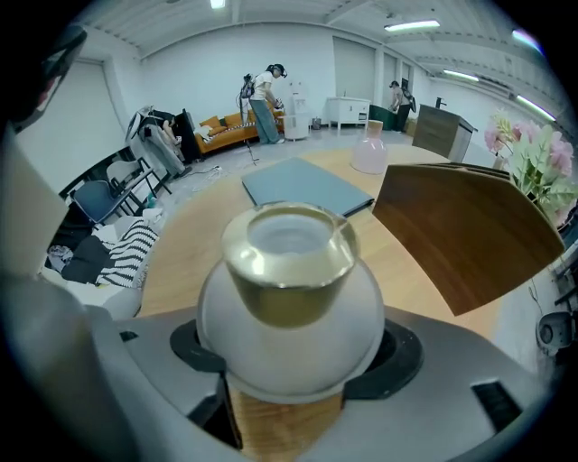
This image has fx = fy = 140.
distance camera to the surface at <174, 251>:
178 mm.
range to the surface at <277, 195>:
212 mm.
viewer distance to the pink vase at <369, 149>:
215 mm.
